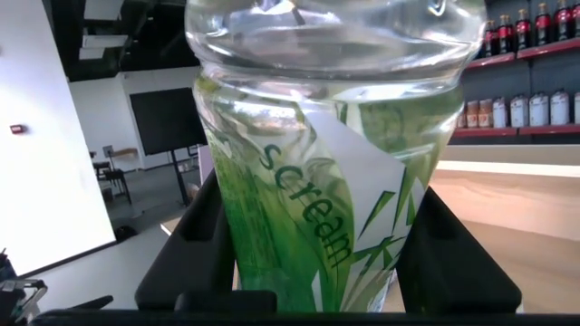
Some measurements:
Input: What depth would a depth sensor at the camera report for pixel [553, 206]? (Unit: meters) No need to be exact.
Output: 0.5 metres.
Input: Does pixel [517, 29] lie beyond 0.9 metres of the camera? Write 1 for yes and 0 for no.
Output: 1
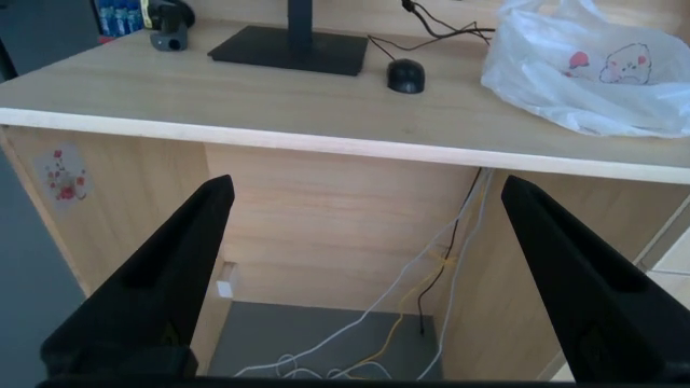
Input: What depth would a depth sensor at the camera report for pixel [318, 343]? (Unit: meters) No need to be exact.
Output: 1.2 metres.
Input: Does pixel [347, 333] lie beyond 0.5 metres of the camera? Write 1 for yes and 0 for no.
Output: 1
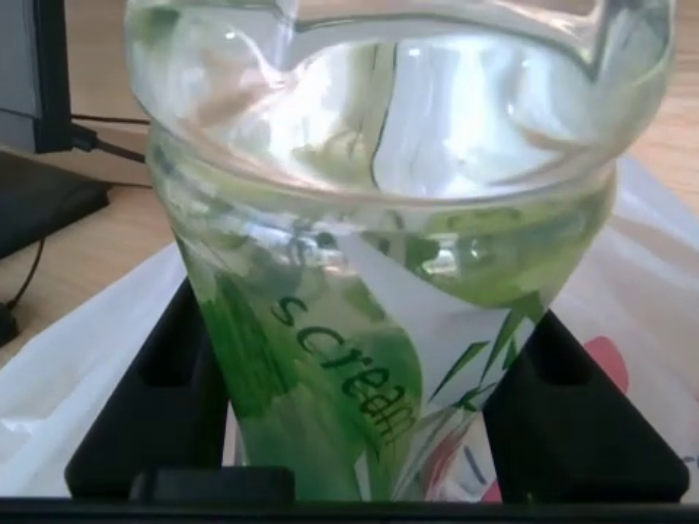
Input: What depth would a depth sensor at the camera report for pixel [0, 187]? (Unit: meters) No need to be exact.
Output: 0.3 metres.
Input: Does pixel [96, 294] lie beyond 0.1 metres of the camera? Write 1 for yes and 0 for no.
Output: 1
